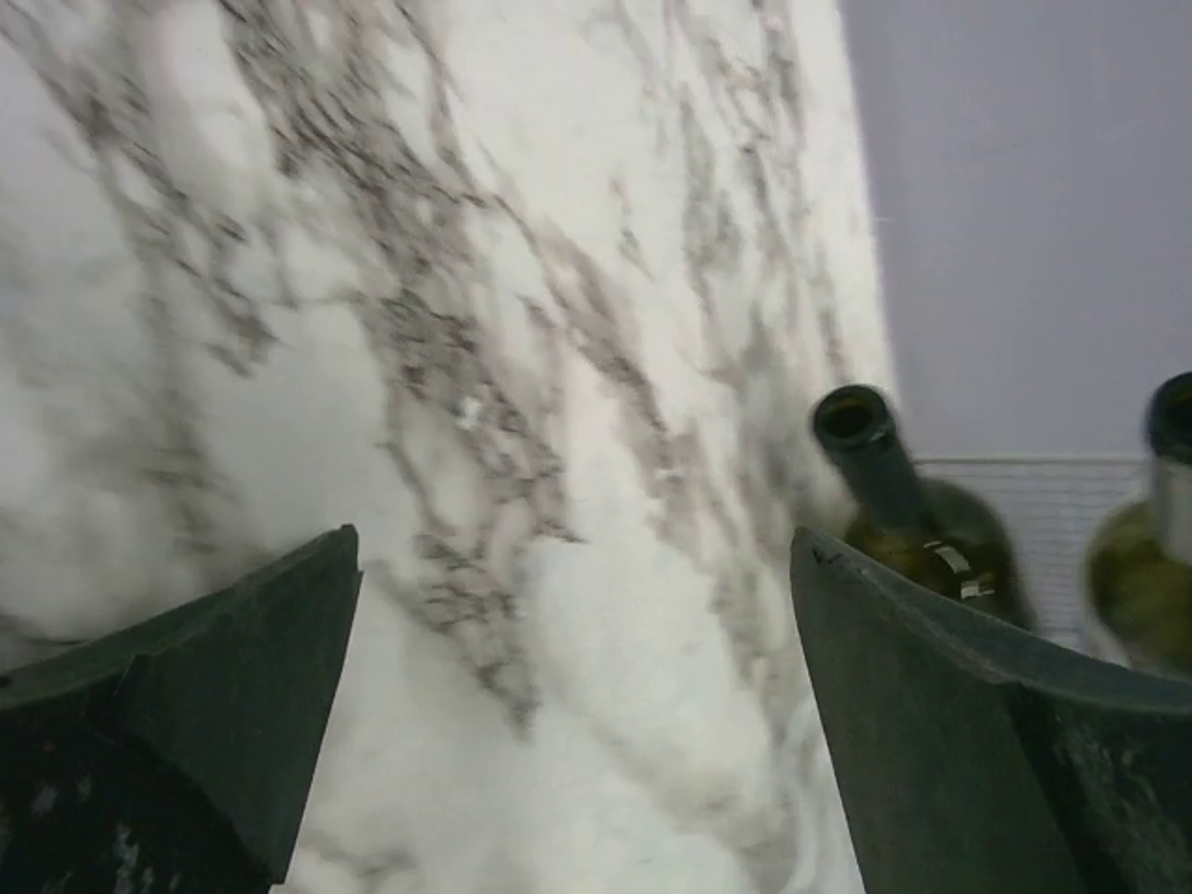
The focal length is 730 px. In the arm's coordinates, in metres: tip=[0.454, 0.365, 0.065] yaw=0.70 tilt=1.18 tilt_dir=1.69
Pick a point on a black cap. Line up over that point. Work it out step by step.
Black cap: at (1164, 438)
Where the gripper would land: (435, 537)
Offset right in the image ≈ 0.145 m
Offset up in the image ≈ 0.022 m
Image right, in the arm's axes = (cos(yaw), sin(yaw)) = (cos(0.70), sin(0.70)) = (0.765, 0.644)
Image up, in the arm's axes = (-sin(yaw), cos(yaw)) = (-0.644, 0.765)
Move = offset right · image right + offset up · image up = 0.145 · (0.765, 0.644) + 0.022 · (-0.644, 0.765) = (0.097, 0.110) m
Goal = tip + move = (0.454, 0.365) + (0.097, 0.110) = (0.551, 0.475) m
Length of the move = √(0.097² + 0.110²) = 0.147 m
Lined up before moving (within 0.02 m)? 0.147 ≥ 0.02, so no
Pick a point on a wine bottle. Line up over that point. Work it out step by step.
Wine bottle: at (928, 529)
Where the gripper would land: (435, 537)
Offset right in the image ≈ 0.205 m
Offset up in the image ≈ -0.013 m
Image right, in the arm's axes = (cos(yaw), sin(yaw)) = (cos(0.70), sin(0.70)) = (0.765, 0.644)
Image up, in the arm's axes = (-sin(yaw), cos(yaw)) = (-0.644, 0.765)
Move = offset right · image right + offset up · image up = 0.205 · (0.765, 0.644) + (-0.013) · (-0.644, 0.765) = (0.165, 0.122) m
Goal = tip + move = (0.454, 0.365) + (0.165, 0.122) = (0.619, 0.487) m
Length of the move = √(0.165² + 0.122²) = 0.205 m
Lined up before moving (within 0.02 m)? 0.205 ≥ 0.02, so no
